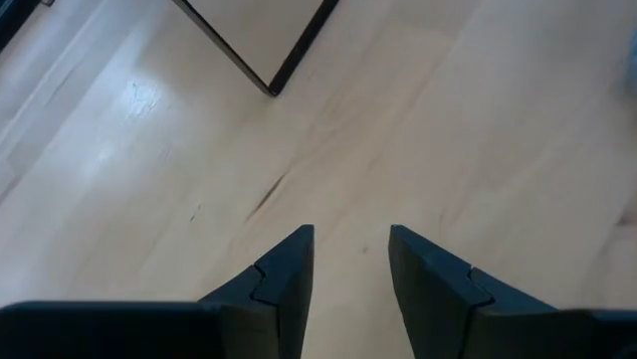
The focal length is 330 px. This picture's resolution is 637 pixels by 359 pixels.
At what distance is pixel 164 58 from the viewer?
26.9cm

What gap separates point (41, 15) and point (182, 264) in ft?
1.444

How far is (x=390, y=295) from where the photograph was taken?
138mm

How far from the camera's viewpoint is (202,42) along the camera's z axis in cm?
25.5

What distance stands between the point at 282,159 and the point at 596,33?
0.157 metres

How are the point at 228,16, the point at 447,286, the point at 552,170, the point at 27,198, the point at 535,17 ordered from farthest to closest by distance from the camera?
1. the point at 27,198
2. the point at 228,16
3. the point at 535,17
4. the point at 552,170
5. the point at 447,286

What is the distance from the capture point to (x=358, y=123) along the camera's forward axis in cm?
17.3

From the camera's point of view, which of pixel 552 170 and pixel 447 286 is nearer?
pixel 447 286

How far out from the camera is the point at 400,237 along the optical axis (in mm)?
94

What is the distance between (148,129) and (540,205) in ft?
0.824

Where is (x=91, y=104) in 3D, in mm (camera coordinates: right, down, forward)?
(-204, -68, 291)

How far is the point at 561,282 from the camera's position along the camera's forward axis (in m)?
0.116

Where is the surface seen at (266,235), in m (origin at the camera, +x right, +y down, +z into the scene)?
(-0.027, 0.030, 0.172)

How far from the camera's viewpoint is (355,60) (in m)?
0.189

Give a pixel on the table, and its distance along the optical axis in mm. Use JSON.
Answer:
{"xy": [148, 149], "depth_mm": 237}

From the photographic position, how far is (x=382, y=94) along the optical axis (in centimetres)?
17.4

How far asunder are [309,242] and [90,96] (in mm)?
307

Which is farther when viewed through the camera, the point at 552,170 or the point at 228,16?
the point at 228,16
